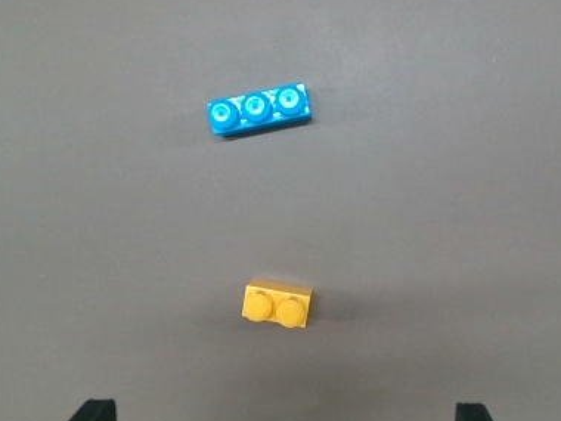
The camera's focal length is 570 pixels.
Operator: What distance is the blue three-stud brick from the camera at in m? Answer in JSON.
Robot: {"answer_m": 0.535}
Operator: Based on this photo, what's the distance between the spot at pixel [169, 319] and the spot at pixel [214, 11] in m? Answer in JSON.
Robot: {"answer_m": 0.318}
